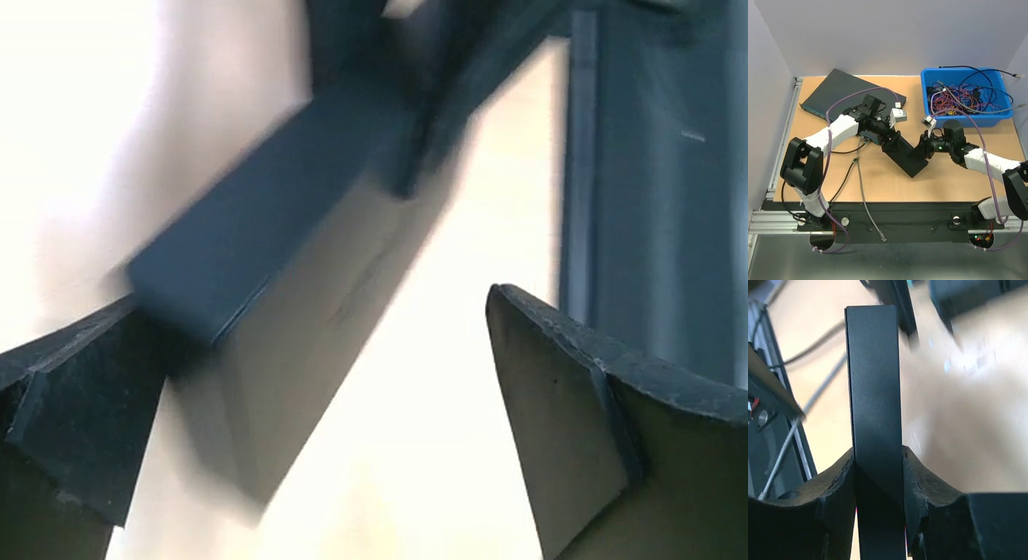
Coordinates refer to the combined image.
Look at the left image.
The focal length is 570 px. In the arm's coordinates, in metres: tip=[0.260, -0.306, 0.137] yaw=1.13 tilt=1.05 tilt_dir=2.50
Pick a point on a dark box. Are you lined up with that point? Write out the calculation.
Dark box: pixel (270, 239)
Going straight down, the gripper lands at: (330, 293)
Gap right in the image ≈ -0.020 m
Gap up in the image ≈ 0.010 m
Image right, in the arm's axes = (cos(yaw), sin(yaw)) = (cos(1.13), sin(1.13)) = (0.427, 0.904)
Image up, in the arm's axes = (-sin(yaw), cos(yaw)) = (-0.904, 0.427)
Move = gap right × image right + gap up × image up = -0.020 × (0.427, 0.904) + 0.010 × (-0.904, 0.427) = (-0.018, -0.014) m
New position = tip + move = (0.260, -0.306) + (-0.018, -0.014) = (0.242, -0.320) m
Length of the move = √((-0.018)² + (-0.014)²) = 0.023 m
Lined up (within 0.02 m)? 0.023 ≥ 0.02, so no
